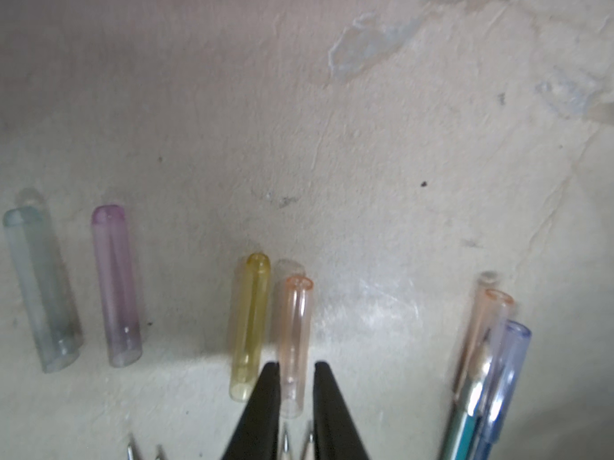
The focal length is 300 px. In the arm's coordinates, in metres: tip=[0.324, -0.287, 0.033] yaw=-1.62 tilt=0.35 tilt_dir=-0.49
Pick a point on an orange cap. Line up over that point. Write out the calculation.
Orange cap: at (294, 343)
Where the gripper would land: (300, 377)
Error right in the image ≈ 0.001 m
Error up in the image ≈ 0.002 m
Image right, in the arm's axes = (cos(yaw), sin(yaw)) = (cos(-1.62), sin(-1.62)) = (-0.049, -0.999)
Image up, in the arm's axes = (-sin(yaw), cos(yaw)) = (0.999, -0.049)
Move = error right × image right + error up × image up = 0.001 × (-0.049, -0.999) + 0.002 × (0.999, -0.049) = (0.002, -0.001) m
New position = tip + move = (0.324, -0.287) + (0.002, -0.001) = (0.326, -0.288) m
Distance to move = √(0.002² + (-0.001)²) = 0.002 m
Already lined up (within 0.02 m)? 0.002 < 0.02, so yes
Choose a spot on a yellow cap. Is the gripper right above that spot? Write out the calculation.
Yellow cap: at (249, 325)
Where the gripper would land: (300, 377)
Error right in the image ≈ -0.016 m
Error up in the image ≈ 0.010 m
Image right, in the arm's axes = (cos(yaw), sin(yaw)) = (cos(-1.62), sin(-1.62)) = (-0.049, -0.999)
Image up, in the arm's axes = (-sin(yaw), cos(yaw)) = (0.999, -0.049)
Move = error right × image right + error up × image up = -0.016 × (-0.049, -0.999) + 0.010 × (0.999, -0.049) = (0.011, 0.015) m
New position = tip + move = (0.324, -0.287) + (0.011, 0.015) = (0.335, -0.272) m
Distance to move = √(0.011² + 0.015²) = 0.019 m
Lined up (within 0.02 m)? 0.019 < 0.02, so yes
